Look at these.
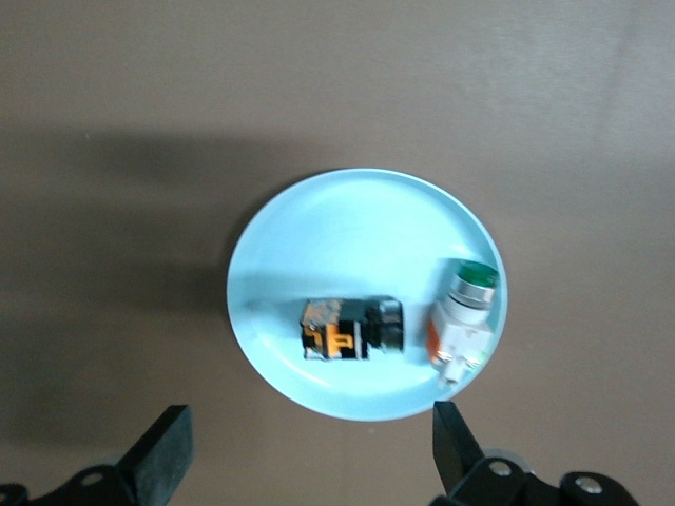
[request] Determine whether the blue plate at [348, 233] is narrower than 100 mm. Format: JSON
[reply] {"result": false}
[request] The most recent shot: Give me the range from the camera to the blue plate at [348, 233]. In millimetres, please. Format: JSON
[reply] {"result_mm": 269}
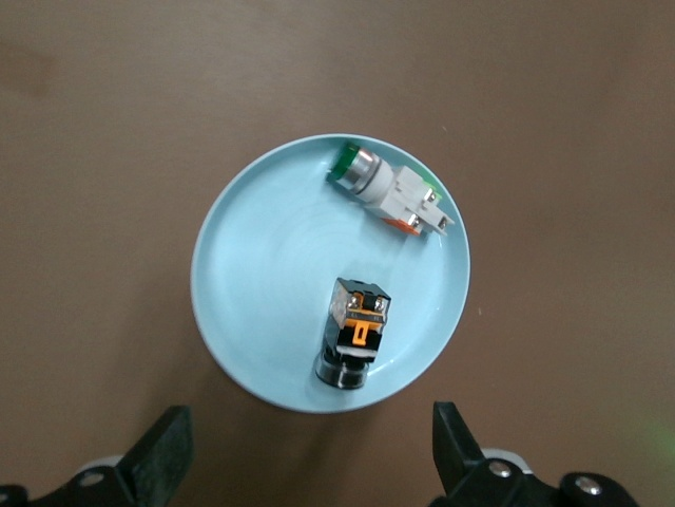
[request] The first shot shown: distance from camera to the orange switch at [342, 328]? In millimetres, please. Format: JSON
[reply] {"result_mm": 257}
